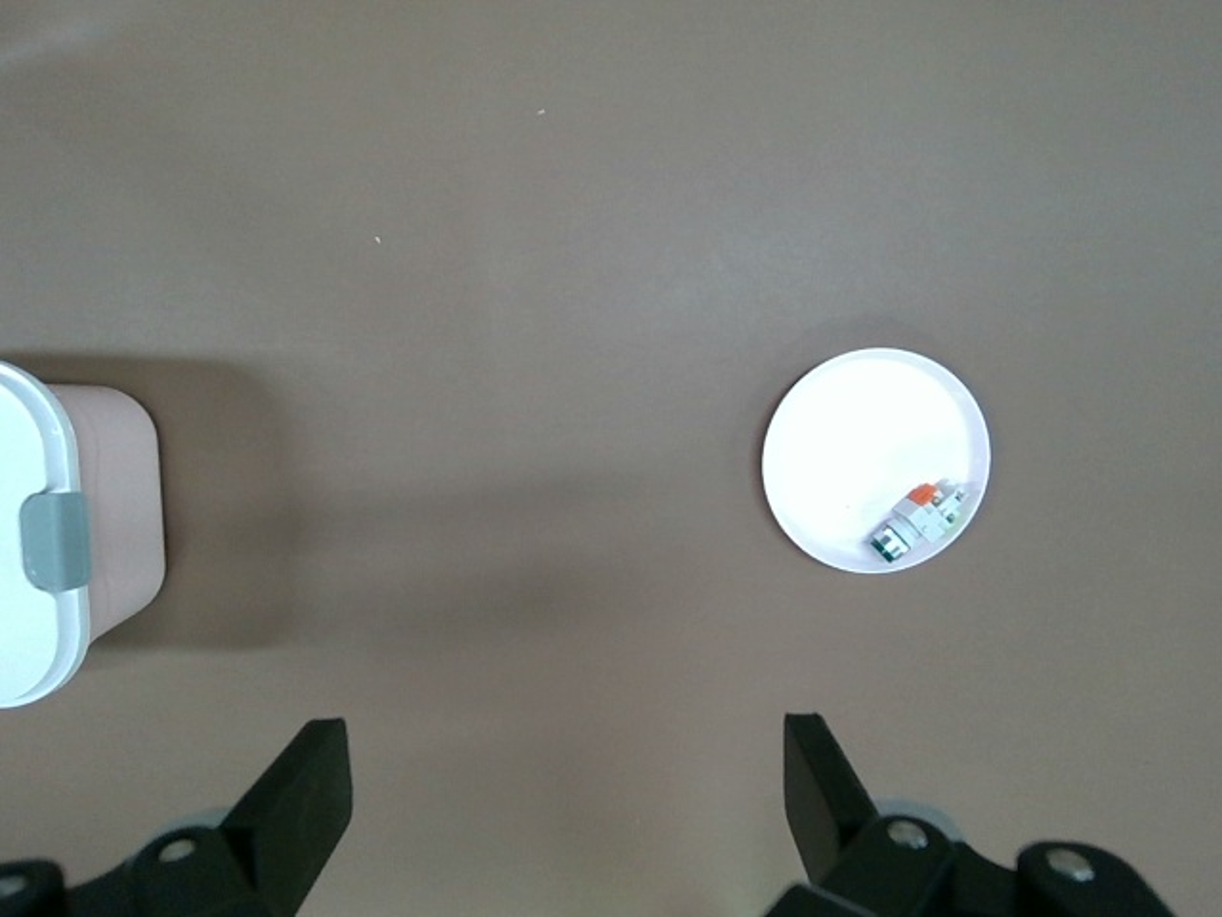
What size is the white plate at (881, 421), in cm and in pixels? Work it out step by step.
Actual span ≈ 18.5 cm
Edge pixels: (762, 460), (990, 460)
Span in pixels = 990 - 762 = 228 px
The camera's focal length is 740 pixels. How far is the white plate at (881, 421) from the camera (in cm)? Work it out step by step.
Depth = focal length × actual span / span in pixels = 740 × 18.5 / 228 = 60.0 cm
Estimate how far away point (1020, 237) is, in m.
0.590
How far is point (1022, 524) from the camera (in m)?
0.619
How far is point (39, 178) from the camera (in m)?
0.605
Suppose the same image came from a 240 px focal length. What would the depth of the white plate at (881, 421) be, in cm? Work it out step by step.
Depth = focal length × actual span / span in pixels = 240 × 18.5 / 228 = 19.5 cm
